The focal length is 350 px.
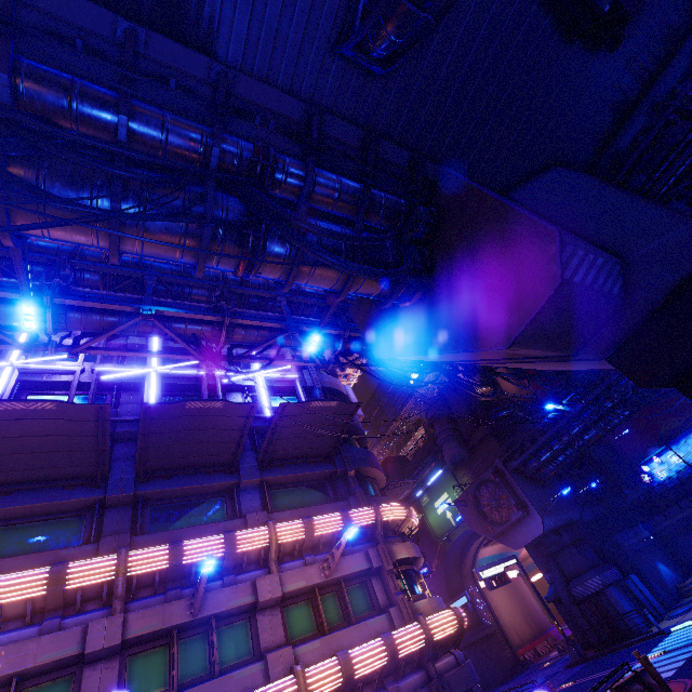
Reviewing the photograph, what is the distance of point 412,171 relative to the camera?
944 cm

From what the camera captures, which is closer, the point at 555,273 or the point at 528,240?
the point at 555,273

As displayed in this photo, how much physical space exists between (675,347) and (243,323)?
12737 mm

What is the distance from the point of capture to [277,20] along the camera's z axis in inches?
269

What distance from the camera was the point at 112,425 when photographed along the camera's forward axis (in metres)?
15.3

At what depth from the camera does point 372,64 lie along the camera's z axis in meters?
7.21

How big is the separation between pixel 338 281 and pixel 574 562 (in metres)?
32.3

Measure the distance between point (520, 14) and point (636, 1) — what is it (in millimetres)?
2386

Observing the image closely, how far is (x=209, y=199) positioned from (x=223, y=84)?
2155 millimetres

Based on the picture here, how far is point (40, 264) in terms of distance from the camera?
11.8 metres

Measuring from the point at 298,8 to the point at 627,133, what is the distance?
1081 cm

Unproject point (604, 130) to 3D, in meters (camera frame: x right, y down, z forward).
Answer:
(8.34, -6.95, 11.15)

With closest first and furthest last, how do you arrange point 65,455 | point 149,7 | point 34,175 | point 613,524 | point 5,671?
point 34,175 < point 149,7 < point 5,671 < point 65,455 < point 613,524

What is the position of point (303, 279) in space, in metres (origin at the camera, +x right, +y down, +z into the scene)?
(-1.05, -1.64, 8.52)

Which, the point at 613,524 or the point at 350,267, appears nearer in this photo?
the point at 350,267

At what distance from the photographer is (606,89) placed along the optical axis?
10.2 metres

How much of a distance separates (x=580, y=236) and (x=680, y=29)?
273 inches

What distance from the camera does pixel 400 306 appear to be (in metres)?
10.7

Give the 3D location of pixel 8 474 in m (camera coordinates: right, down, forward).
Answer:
(-11.57, 4.39, 11.85)

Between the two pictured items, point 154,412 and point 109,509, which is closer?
point 154,412

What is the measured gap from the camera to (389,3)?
579cm

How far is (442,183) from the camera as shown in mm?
9680

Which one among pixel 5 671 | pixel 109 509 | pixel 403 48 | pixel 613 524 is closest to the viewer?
pixel 403 48
